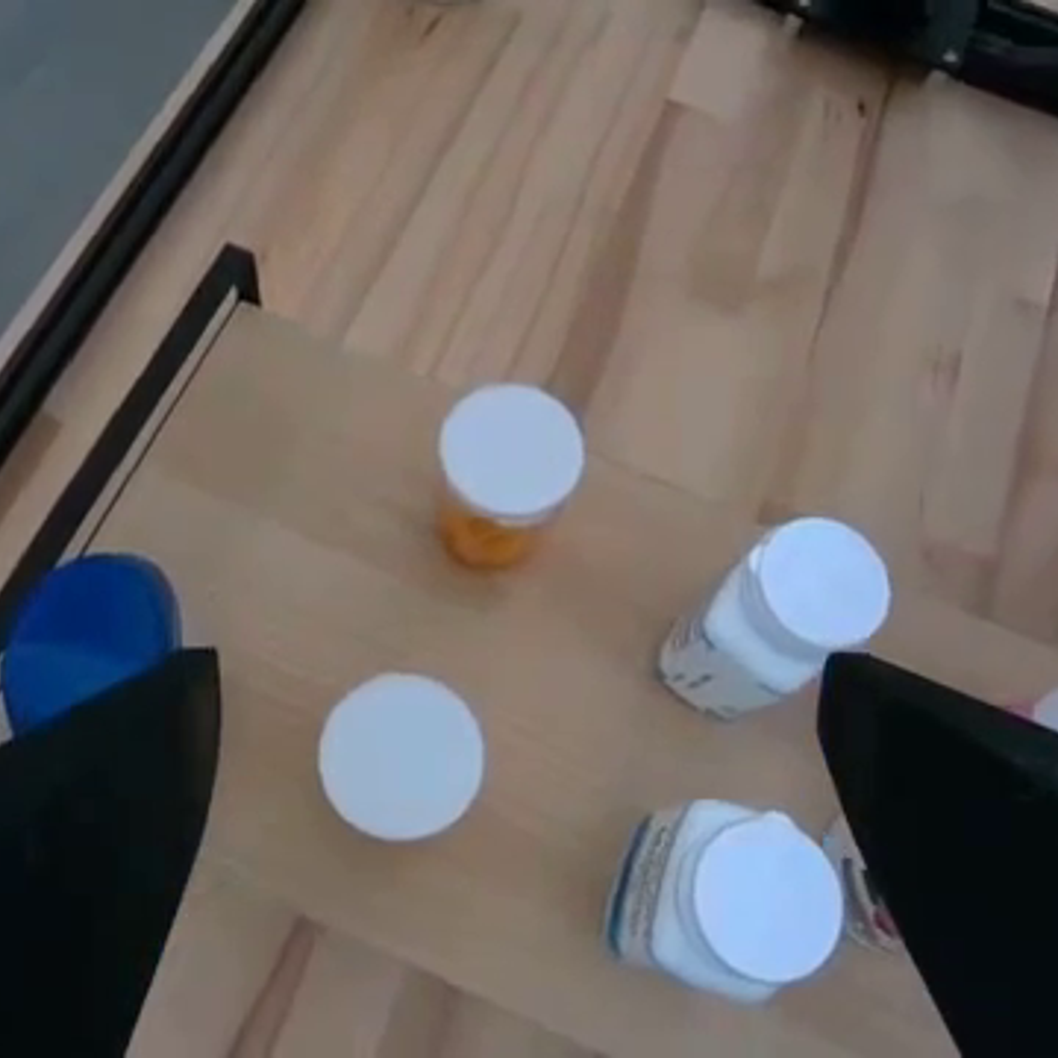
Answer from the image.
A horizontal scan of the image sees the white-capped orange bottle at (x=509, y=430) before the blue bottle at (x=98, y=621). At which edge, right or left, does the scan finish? left
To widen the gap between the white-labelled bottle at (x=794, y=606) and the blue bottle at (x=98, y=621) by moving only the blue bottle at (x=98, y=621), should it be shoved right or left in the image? left
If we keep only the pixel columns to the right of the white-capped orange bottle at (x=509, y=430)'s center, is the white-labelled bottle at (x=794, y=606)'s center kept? yes
